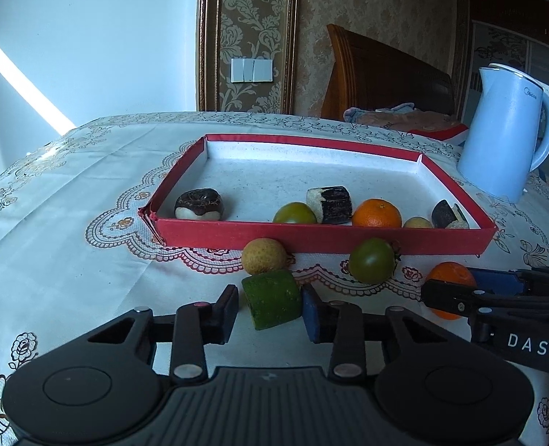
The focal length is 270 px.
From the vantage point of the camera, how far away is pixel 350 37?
41.14 inches

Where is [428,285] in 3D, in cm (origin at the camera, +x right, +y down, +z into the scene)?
(10.4, 4.2, 15.9)

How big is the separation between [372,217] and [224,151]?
22.2 centimetres

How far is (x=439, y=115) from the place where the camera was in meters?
1.492

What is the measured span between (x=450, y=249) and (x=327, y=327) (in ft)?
0.608

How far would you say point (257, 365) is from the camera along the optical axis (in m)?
0.134

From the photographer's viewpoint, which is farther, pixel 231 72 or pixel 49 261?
pixel 231 72

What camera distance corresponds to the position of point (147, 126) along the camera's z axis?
0.505m

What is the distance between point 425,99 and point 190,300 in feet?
6.820

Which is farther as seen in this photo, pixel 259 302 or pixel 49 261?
pixel 49 261

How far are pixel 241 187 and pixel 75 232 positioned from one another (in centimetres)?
18.4

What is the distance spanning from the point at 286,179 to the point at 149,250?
0.590 ft

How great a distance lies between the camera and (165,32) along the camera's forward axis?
0.666 metres

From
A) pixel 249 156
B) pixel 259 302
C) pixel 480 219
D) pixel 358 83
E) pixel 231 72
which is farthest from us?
pixel 358 83

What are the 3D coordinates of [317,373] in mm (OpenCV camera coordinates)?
(11, 37, 59)

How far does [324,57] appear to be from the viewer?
1091 mm

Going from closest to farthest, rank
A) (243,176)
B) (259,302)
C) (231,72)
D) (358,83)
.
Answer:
(259,302) < (243,176) < (231,72) < (358,83)

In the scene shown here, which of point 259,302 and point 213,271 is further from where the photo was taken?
point 213,271

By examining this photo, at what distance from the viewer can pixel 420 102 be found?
1573 millimetres

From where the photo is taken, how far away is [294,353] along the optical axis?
14.2 centimetres

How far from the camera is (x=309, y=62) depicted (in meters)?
1.063

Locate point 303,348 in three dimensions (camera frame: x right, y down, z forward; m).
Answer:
(0.017, 0.072, 0.145)

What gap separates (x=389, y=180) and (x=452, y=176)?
16.9 cm
